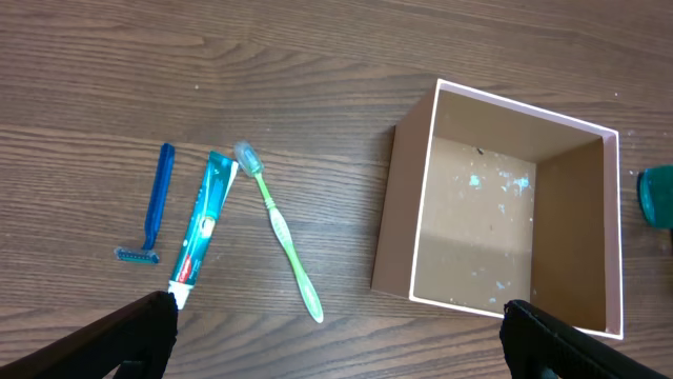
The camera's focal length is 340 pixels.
Query: I need to know which is nearer the camera, the spot at column 279, row 60 or the spot at column 115, row 146.
Result: the spot at column 115, row 146
Query: I need to know which is nearer the camera, the spot at column 76, row 48 or the spot at column 537, row 185.
Result: the spot at column 76, row 48
Query: What is the depth value of the spot at column 480, row 134 (centimeters)?
Result: 36.8cm
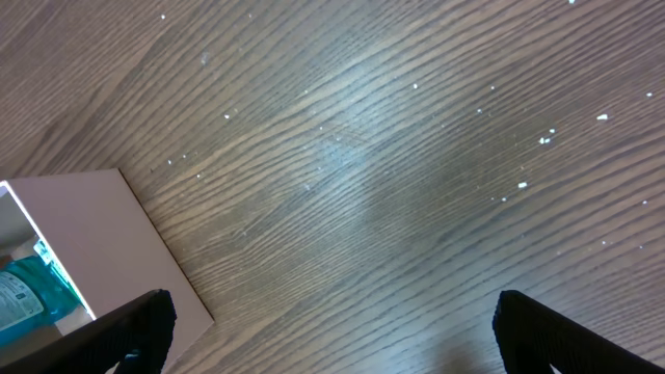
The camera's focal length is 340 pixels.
Query: I need to know which is nearer the camera, the spot at column 176, row 228 or the spot at column 62, row 203.
Result: the spot at column 62, row 203
Query: What is the depth value of the spot at column 170, row 77 (centimeters)?
Result: 31.6cm
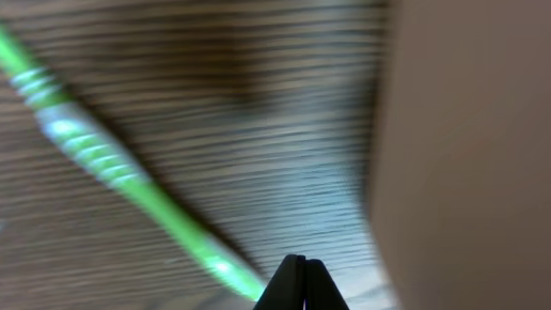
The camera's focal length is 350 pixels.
Query: What is the depth value of the spot at column 104, row 294 (centimeters)?
Result: 16.6cm
